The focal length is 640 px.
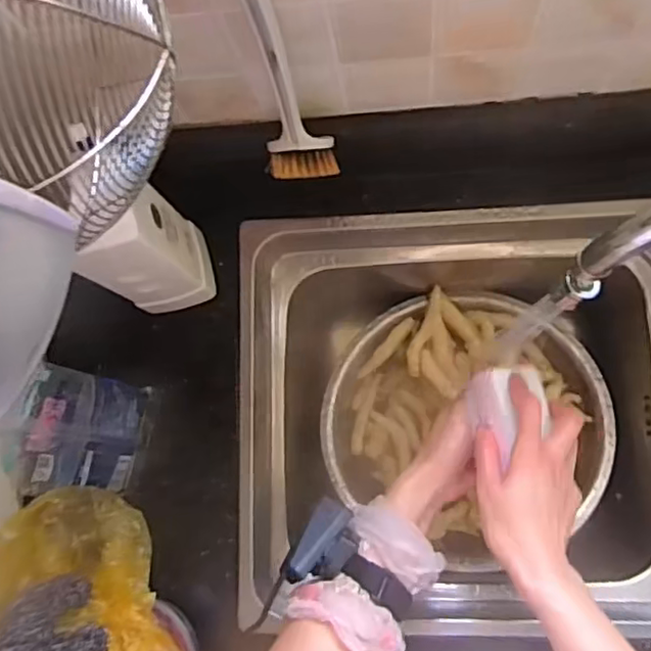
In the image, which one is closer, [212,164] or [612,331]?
[212,164]

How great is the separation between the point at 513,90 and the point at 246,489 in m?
0.450

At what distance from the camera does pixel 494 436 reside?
0.527m

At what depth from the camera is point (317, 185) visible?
2.275 feet

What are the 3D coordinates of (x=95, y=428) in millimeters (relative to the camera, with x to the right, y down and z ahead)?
(-218, 99, 610)

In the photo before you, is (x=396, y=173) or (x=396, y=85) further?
(x=396, y=173)

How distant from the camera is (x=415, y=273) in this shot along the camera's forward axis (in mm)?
819

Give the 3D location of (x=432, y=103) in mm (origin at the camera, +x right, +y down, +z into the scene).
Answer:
(95, -194, 575)

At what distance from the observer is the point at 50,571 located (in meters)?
0.529

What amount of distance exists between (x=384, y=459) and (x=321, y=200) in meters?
0.321

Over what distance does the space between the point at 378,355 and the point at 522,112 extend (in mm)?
337

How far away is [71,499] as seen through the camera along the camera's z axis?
1.734ft

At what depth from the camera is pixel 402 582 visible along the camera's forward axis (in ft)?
1.610

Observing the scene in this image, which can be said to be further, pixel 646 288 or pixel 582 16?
pixel 646 288

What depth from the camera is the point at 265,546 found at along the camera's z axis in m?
0.658

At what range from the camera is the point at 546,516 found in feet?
1.571

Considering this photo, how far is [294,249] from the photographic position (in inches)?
27.55

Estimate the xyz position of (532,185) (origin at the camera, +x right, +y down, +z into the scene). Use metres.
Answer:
(0.206, -0.138, 0.638)

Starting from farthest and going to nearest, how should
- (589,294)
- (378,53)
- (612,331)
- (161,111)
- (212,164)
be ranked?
(612,331) > (212,164) > (378,53) > (589,294) > (161,111)

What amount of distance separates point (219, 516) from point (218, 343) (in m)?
0.178

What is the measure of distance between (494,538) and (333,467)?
0.313 metres

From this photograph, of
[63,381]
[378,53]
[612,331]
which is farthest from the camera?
[612,331]

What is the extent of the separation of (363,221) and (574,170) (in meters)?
0.214
